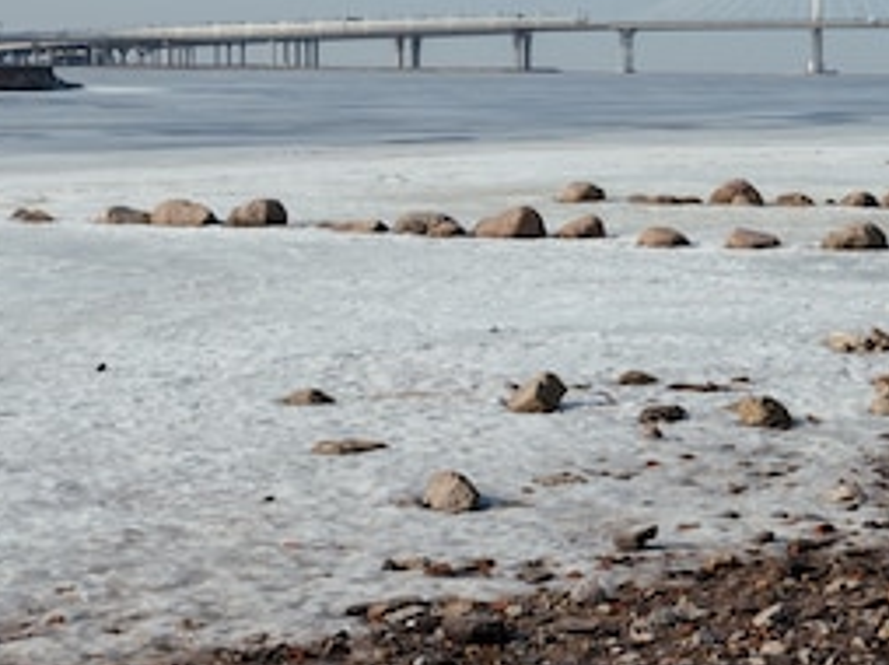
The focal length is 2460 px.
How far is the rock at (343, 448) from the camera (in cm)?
1092.2
